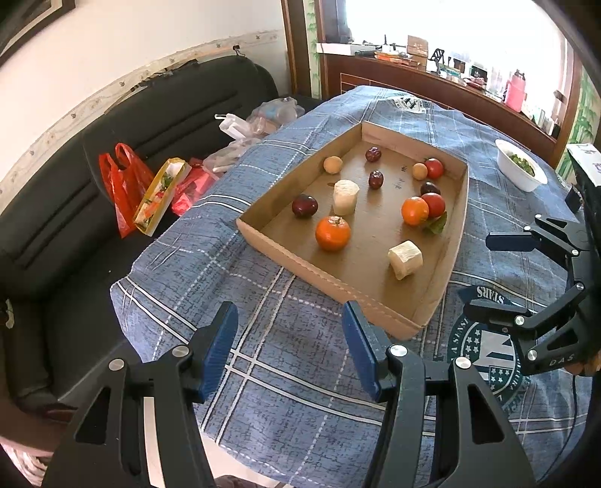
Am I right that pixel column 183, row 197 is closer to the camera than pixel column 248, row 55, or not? yep
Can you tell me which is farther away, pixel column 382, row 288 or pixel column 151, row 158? pixel column 151, row 158
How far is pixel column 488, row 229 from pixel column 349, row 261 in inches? 8.9 inches
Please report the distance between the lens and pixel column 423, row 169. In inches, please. 11.2 inches
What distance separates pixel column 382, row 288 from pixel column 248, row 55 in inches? 59.6 inches
